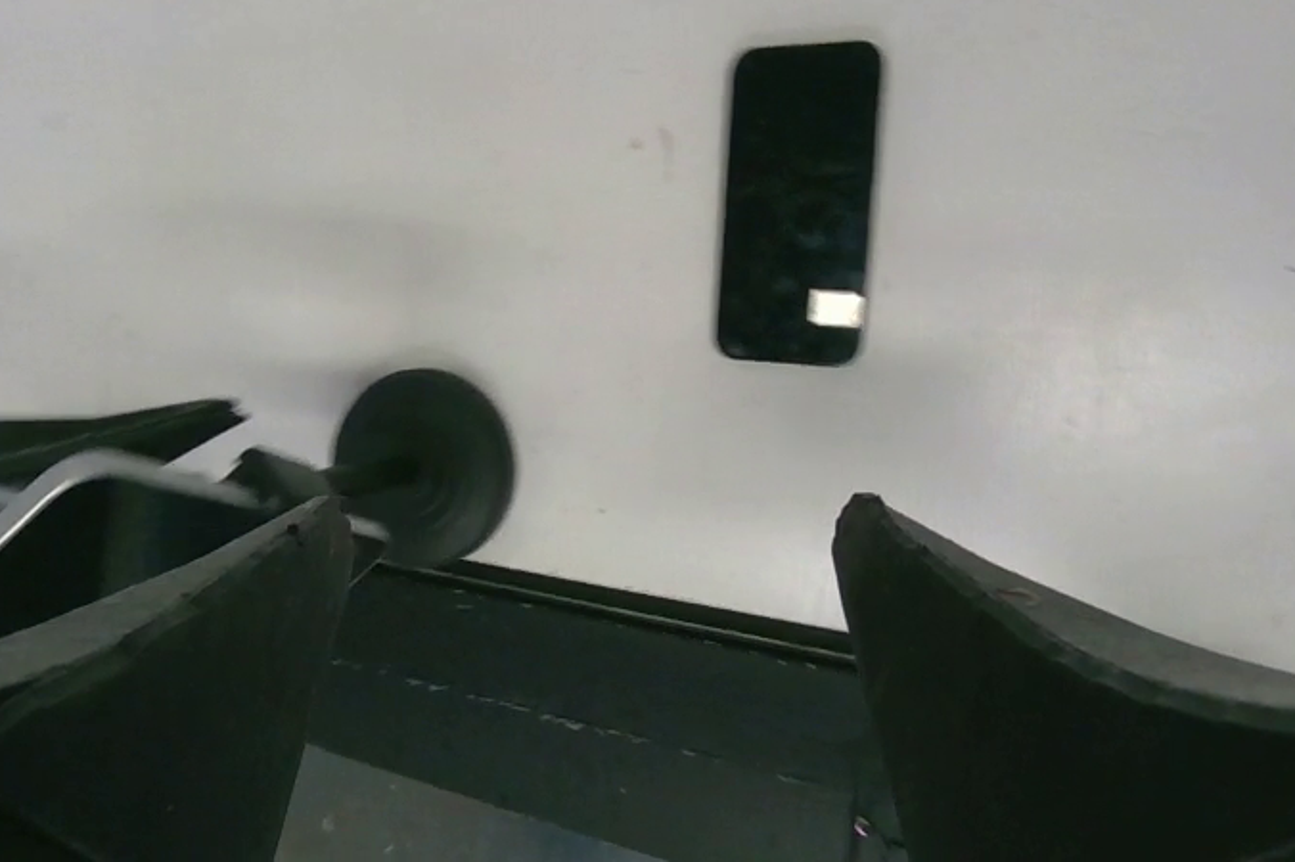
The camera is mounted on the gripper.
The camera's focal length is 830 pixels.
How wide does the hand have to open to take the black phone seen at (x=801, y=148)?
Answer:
6.9 centimeters
